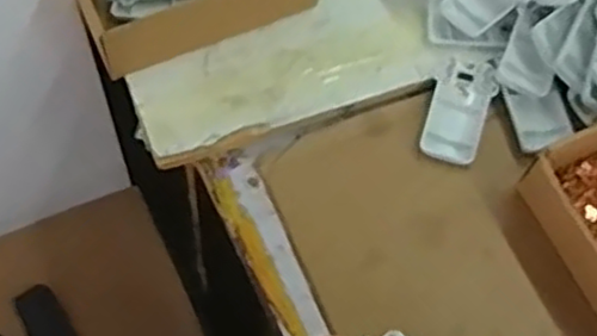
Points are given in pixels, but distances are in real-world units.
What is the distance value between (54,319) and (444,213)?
22.16 inches

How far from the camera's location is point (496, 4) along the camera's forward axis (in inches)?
28.66

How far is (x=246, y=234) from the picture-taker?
2.215ft

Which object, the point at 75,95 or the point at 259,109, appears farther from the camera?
the point at 75,95

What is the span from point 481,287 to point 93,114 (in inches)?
18.49

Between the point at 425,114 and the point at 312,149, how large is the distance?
10.1 cm

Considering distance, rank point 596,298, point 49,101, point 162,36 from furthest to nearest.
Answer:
point 49,101
point 162,36
point 596,298

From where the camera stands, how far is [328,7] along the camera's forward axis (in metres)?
0.750

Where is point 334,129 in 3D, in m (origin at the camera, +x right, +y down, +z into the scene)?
(0.031, -0.034, 0.714)

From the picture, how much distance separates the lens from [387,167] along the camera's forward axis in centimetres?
69.9

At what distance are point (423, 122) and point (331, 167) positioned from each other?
0.087 metres

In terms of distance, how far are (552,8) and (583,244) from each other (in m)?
0.209

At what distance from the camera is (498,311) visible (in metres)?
0.650

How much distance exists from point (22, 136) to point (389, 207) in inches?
17.16

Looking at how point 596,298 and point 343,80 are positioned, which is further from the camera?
point 343,80

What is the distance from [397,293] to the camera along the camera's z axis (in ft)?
2.175

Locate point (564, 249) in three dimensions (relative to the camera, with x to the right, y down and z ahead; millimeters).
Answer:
(199, 62, 636)

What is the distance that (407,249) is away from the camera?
2.207ft

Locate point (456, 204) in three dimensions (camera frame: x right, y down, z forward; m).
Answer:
(0.129, 0.030, 0.684)

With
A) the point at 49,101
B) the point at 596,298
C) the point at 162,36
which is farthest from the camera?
the point at 49,101

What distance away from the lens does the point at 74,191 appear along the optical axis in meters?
1.033

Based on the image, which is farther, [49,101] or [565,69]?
[49,101]

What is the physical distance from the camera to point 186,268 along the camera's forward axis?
1.041m
